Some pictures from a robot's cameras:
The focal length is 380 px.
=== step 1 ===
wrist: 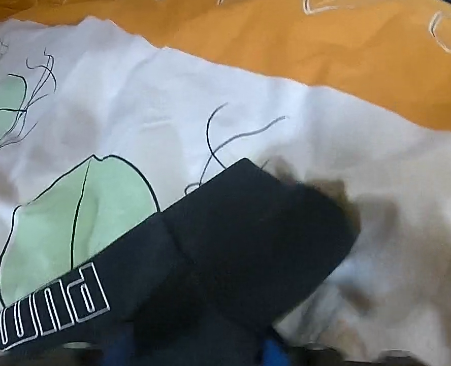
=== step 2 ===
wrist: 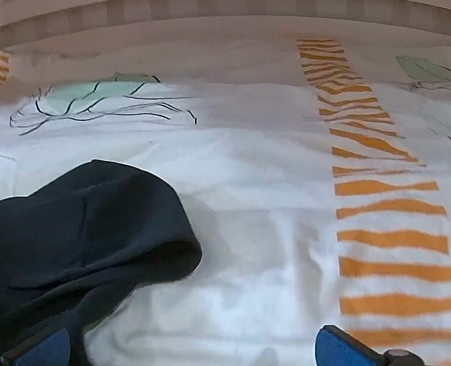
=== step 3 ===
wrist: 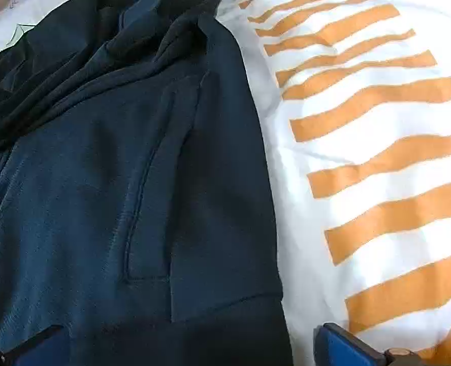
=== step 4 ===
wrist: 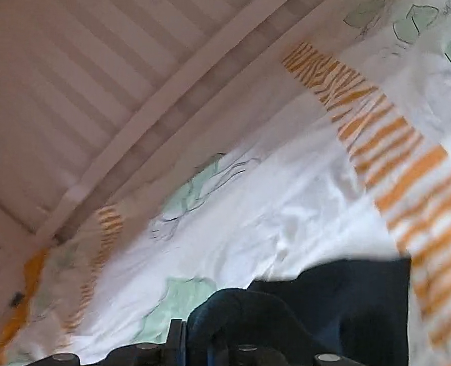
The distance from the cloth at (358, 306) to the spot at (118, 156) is 1.11 m.
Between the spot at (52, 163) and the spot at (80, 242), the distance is 0.32 m.
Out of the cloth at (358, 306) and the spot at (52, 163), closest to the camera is the cloth at (358, 306).
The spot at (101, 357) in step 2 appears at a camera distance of 0.18 m.
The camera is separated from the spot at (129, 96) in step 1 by 0.24 m.
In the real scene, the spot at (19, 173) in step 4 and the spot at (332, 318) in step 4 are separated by 1.39 m, point to point.
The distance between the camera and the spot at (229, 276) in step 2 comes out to 0.24 m.
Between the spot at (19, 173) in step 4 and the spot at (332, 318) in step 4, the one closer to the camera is the spot at (332, 318) in step 4.
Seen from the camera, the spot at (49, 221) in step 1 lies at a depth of 0.18 m.
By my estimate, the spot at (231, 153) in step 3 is 0.18 m from the camera.
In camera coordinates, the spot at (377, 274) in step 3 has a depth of 0.13 m.
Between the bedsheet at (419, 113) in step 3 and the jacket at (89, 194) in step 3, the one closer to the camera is the bedsheet.
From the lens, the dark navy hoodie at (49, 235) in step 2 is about 0.25 m away.
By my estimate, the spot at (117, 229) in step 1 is 0.16 m from the camera.
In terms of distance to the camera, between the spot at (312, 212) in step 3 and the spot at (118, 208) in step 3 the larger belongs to the spot at (118, 208) in step 3.
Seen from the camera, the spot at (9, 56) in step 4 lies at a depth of 1.14 m.
